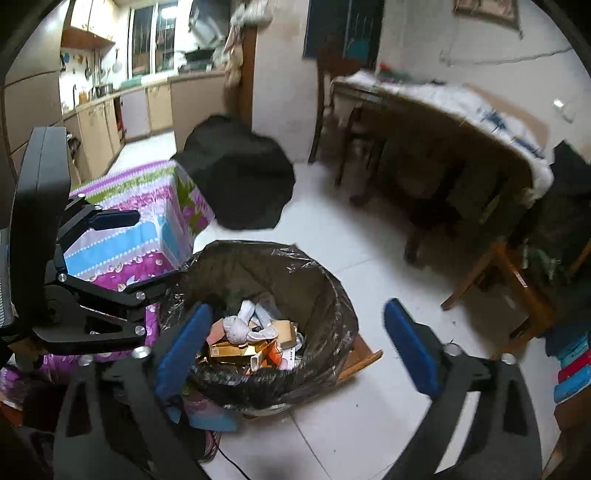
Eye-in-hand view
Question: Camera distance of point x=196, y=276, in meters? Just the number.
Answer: 0.318

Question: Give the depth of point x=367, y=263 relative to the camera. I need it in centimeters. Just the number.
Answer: 100.0

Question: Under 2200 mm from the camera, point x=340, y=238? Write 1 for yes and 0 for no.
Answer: 1

